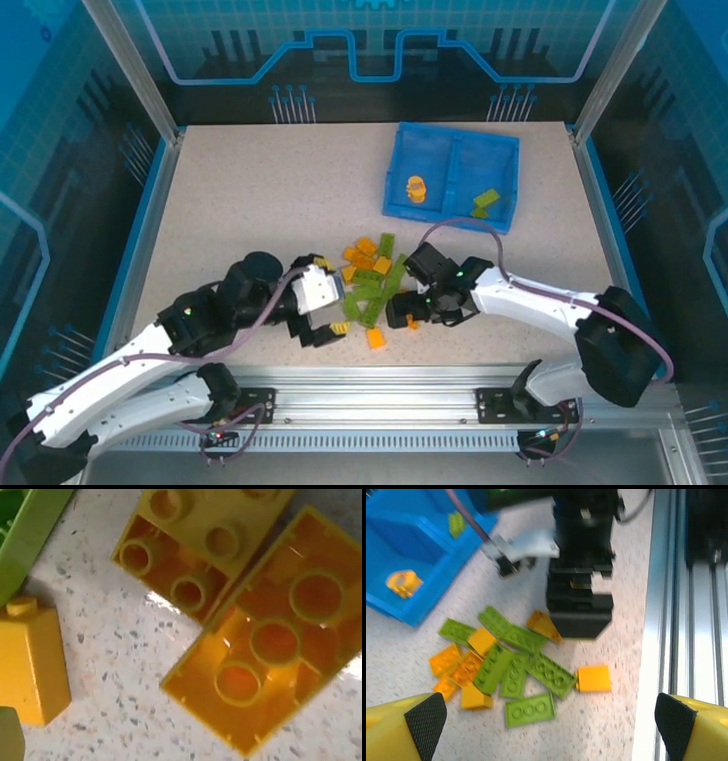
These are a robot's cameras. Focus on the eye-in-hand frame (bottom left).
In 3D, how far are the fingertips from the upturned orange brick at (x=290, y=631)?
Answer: 28 millimetres
